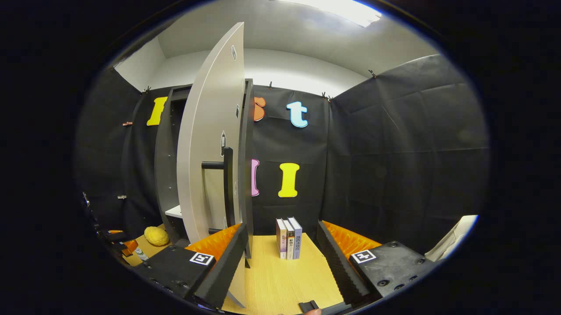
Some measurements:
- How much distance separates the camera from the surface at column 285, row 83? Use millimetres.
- 1073 mm
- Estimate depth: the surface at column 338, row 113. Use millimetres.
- 1016 mm
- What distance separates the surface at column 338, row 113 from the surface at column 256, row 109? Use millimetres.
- 650 mm
